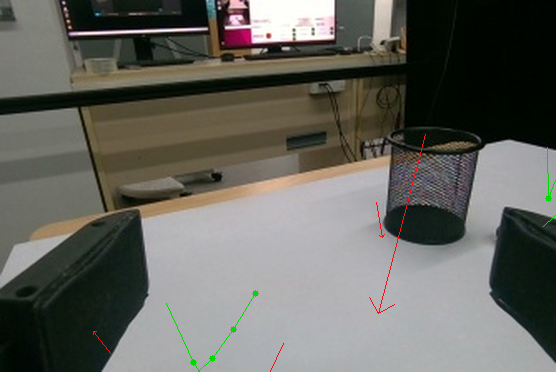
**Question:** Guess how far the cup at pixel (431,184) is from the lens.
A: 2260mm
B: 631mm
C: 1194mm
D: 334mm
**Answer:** D

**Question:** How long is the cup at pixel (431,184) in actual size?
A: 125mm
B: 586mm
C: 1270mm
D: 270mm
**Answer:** A

